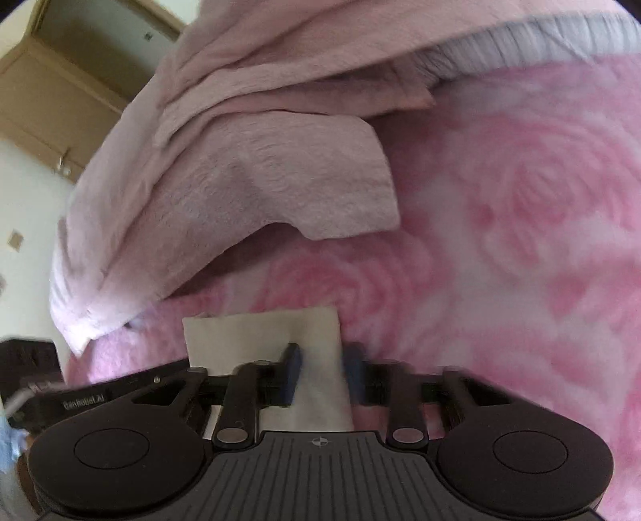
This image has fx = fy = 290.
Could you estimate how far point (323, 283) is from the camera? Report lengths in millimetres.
It's about 165 millimetres away.
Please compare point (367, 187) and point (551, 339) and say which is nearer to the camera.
The closer one is point (551, 339).
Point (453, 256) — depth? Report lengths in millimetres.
Roughly 125 millimetres from the viewpoint.
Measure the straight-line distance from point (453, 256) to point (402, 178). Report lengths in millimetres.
59 millimetres
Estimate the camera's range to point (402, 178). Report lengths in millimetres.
The camera is 158 millimetres from point (402, 178).
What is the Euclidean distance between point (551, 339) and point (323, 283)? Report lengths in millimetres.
Close to 117 millimetres.
